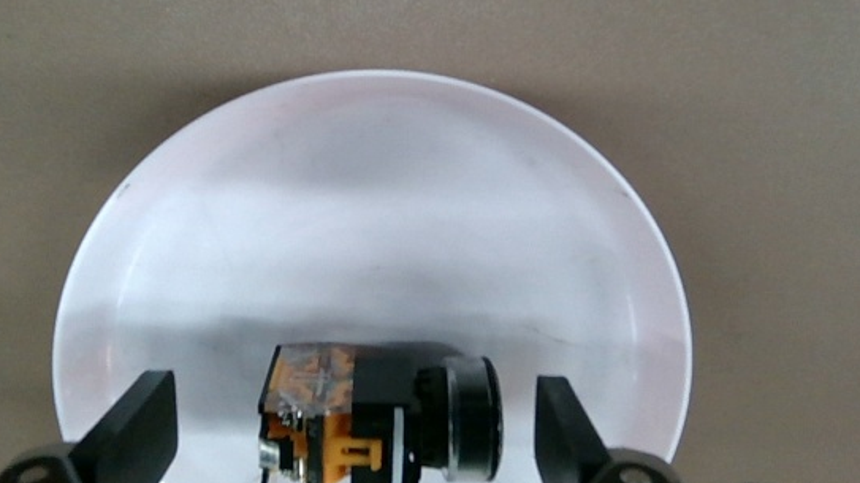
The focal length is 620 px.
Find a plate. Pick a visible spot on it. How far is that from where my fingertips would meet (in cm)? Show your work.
Where the fingertips would meet: at (361, 390), depth ≈ 16.4 cm
Plate: at (382, 205), depth ≈ 18.4 cm
Ahead = object depth − fingertip depth = 18.4 − 16.4 = 2.0 cm
Right of the fingertips ≈ 0.5 cm
Down from the fingertips ≈ -4.8 cm
Total distance = √(ahead² + right² + down²) = √(2.0² + 0.5² + (-4.8)²) = 5.2 cm
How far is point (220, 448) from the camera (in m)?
0.198
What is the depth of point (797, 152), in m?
0.189
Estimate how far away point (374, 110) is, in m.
0.176
